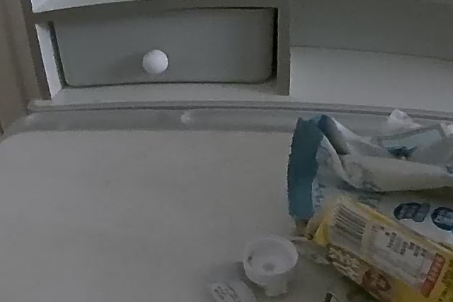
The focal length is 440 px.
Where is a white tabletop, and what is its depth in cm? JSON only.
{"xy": [107, 244], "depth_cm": 27.6}
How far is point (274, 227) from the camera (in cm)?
28.7
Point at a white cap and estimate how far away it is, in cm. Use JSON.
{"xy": [270, 265], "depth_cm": 24.5}
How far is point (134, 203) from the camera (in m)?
0.306
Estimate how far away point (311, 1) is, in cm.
48.8
